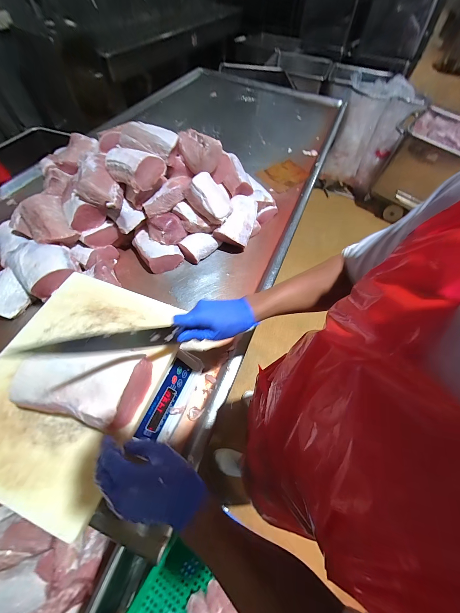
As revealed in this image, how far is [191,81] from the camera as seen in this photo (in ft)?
6.219

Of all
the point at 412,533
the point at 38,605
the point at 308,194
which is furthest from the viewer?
the point at 308,194

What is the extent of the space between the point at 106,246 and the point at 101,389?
0.550 metres

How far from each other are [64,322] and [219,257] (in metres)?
0.496

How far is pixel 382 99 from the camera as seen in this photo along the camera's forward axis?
1.847m

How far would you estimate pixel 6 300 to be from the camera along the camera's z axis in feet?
2.122

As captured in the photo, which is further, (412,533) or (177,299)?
(177,299)

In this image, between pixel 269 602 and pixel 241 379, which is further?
pixel 241 379

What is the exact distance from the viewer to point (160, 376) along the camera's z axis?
0.429 metres

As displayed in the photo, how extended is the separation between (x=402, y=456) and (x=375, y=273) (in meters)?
0.165

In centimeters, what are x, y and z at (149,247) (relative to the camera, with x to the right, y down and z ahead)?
(-26.1, -19.4, 74.6)

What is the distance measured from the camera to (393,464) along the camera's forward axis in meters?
0.140

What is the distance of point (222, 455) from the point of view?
1188 mm

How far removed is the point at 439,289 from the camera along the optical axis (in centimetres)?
17.0

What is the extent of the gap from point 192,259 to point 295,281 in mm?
450

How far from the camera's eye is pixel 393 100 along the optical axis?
1905 mm

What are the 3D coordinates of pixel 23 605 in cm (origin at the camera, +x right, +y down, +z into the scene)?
(-53.4, 77.1, 61.0)

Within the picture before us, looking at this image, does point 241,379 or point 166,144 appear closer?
point 166,144

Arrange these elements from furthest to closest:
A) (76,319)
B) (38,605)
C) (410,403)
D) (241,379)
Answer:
(241,379)
(38,605)
(76,319)
(410,403)

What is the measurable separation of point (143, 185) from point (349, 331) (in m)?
0.707

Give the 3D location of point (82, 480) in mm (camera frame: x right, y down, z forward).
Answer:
(-223, 262, 355)

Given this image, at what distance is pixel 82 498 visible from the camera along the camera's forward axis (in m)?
0.343

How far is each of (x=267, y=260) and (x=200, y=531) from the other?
2.349 ft
